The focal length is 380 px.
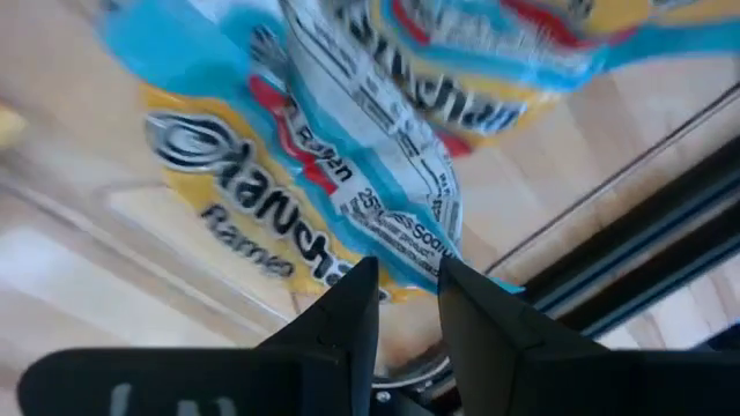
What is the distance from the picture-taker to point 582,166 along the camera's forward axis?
0.237 meters

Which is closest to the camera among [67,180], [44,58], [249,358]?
[249,358]

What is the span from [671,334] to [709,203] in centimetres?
14.0

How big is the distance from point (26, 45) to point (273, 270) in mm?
163

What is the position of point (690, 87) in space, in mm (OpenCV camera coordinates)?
(189, -74, 220)

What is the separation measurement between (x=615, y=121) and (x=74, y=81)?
0.955 feet

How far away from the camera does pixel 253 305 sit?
10.03 inches

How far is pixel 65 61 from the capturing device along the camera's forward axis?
0.168 meters

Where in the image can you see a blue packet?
(398, 231)

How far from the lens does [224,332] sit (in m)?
0.263

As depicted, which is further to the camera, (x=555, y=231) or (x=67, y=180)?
(x=555, y=231)

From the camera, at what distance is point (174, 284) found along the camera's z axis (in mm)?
236

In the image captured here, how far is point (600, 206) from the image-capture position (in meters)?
0.254

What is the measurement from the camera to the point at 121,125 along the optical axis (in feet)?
0.607

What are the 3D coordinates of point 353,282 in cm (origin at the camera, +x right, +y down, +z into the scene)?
(-0.5, 1.6, 8.5)

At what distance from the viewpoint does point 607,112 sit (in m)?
0.220

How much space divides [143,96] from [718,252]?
0.378 metres

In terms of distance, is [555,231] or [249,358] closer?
[249,358]
